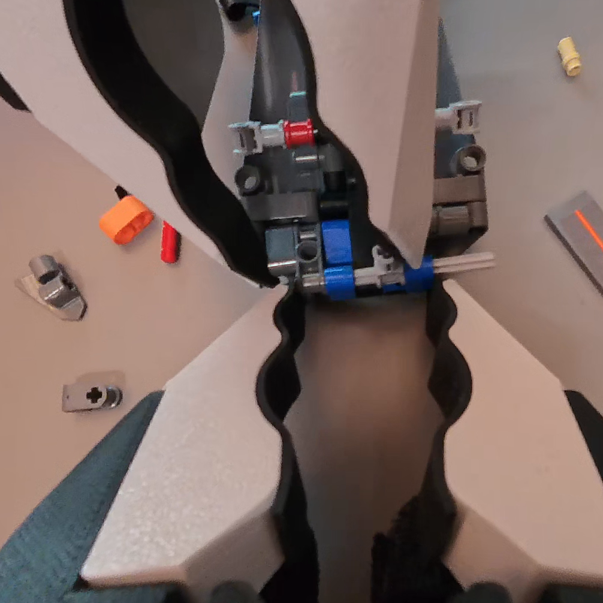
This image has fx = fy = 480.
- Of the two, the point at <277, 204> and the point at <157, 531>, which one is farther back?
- The point at <277, 204>
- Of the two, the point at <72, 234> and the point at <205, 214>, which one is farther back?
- The point at <72, 234>
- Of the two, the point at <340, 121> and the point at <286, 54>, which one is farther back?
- The point at <286, 54>
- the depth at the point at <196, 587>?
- 62 millimetres
